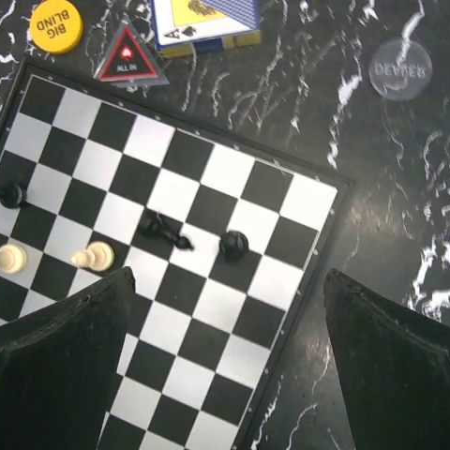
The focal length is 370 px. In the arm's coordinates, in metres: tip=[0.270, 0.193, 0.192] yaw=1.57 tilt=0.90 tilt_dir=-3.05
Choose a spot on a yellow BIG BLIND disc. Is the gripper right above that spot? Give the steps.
Yellow BIG BLIND disc: pixel (55, 22)
Spot straight below the gripper: (249, 259)
Gap right in the picture ~ -0.183 m
Gap up in the picture ~ 0.218 m
Picture right, in the arm's axes = (cos(yaw), sin(yaw)) = (cos(1.57), sin(1.57)) = (0.001, 1.000)
Picture up, in the arm's axes = (-sin(yaw), cos(yaw)) = (-1.000, 0.001)
Move = gap right * picture right + gap up * picture up = -0.183 * (0.001, 1.000) + 0.218 * (-1.000, 0.001) = (-0.218, -0.183) m
Goal = tip + move = (0.270, 0.193) + (-0.218, -0.183) = (0.052, 0.010) m
Length of the move = sqrt((-0.218)**2 + (-0.183)**2) = 0.285 m
Lined up (within 0.02 m)? 0.285 >= 0.02, so no
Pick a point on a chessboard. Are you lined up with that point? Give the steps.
Chessboard: pixel (99, 159)
Spot straight below the gripper: (249, 259)
Gap right in the picture ~ -0.130 m
Gap up in the picture ~ 0.085 m
Picture right, in the arm's axes = (cos(yaw), sin(yaw)) = (cos(1.57), sin(1.57)) = (0.001, 1.000)
Picture up, in the arm's axes = (-sin(yaw), cos(yaw)) = (-1.000, 0.001)
Move = gap right * picture right + gap up * picture up = -0.130 * (0.001, 1.000) + 0.085 * (-1.000, 0.001) = (-0.085, -0.130) m
Goal = tip + move = (0.270, 0.193) + (-0.085, -0.130) = (0.185, 0.063) m
Length of the move = sqrt((-0.085)**2 + (-0.130)**2) = 0.155 m
Lined up (within 0.02 m)? 0.155 >= 0.02, so no
